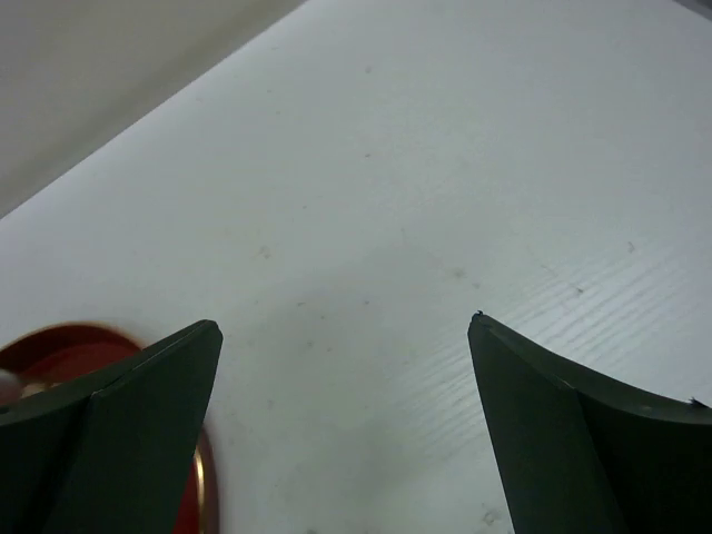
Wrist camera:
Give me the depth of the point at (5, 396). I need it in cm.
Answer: Approx. 28.9 cm.
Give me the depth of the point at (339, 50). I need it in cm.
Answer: Approx. 39.2 cm.
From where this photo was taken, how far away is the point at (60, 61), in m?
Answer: Approx. 0.412 m.
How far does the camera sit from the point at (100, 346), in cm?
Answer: Approx. 33.9 cm.
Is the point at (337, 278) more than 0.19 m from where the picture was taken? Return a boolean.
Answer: True
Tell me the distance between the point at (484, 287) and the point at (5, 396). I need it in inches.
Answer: Approx. 12.6 in.
